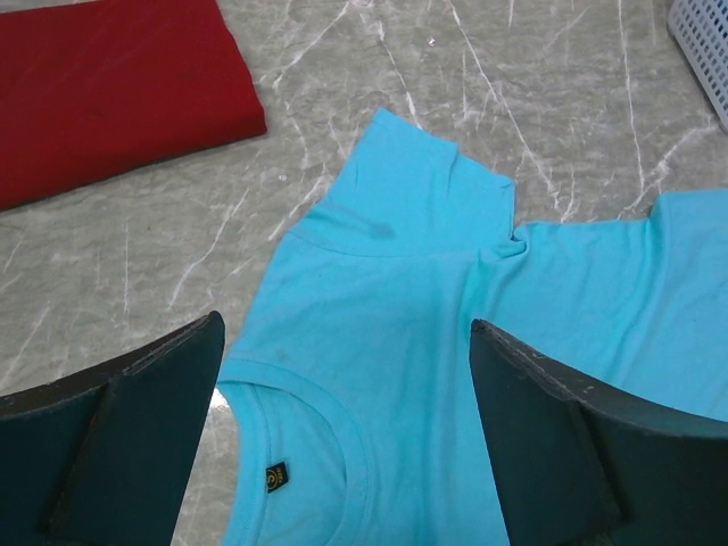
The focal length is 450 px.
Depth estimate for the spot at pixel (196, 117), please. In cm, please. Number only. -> 40.0
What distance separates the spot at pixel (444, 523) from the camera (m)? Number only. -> 0.326
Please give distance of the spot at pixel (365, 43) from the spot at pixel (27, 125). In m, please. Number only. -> 0.344
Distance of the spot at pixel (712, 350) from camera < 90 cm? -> yes
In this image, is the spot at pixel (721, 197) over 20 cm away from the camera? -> yes
